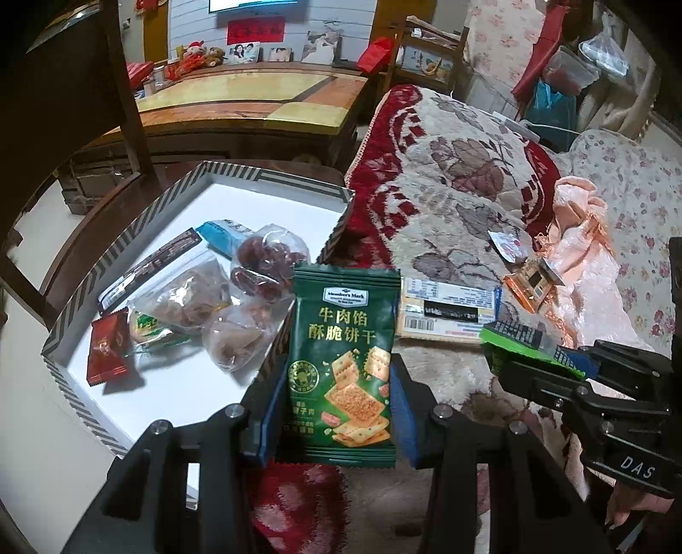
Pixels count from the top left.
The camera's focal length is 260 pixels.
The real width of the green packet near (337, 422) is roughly 4.4 cm.
